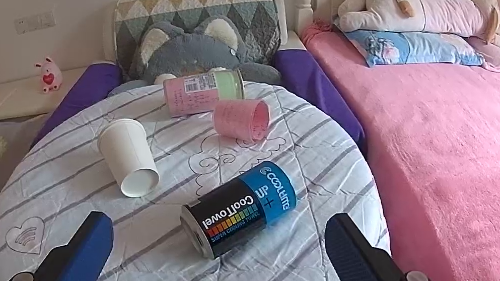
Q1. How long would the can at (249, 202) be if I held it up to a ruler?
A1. 11.7 cm

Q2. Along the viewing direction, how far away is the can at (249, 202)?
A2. 30.1 cm

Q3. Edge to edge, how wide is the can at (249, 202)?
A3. 6.1 cm

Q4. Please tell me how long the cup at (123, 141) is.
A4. 11.0 cm

